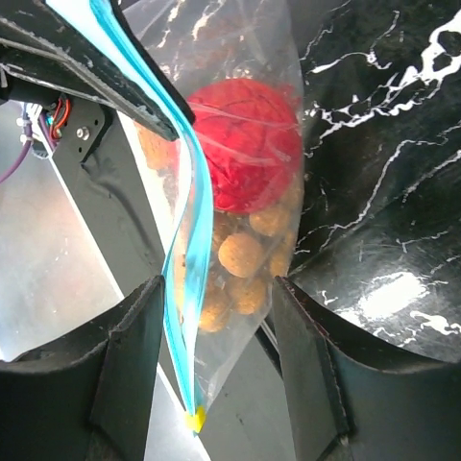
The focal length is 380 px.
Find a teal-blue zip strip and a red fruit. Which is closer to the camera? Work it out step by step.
Teal-blue zip strip: pixel (95, 21), depth ~ 10.1 cm
Red fruit: pixel (247, 129), depth ~ 17.0 cm
Depths: 10.1 < 17.0
Closer to the camera: teal-blue zip strip
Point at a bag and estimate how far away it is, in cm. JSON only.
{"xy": [228, 53], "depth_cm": 29.5}
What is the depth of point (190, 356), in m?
0.17
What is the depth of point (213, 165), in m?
0.17
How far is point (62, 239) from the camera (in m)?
0.46
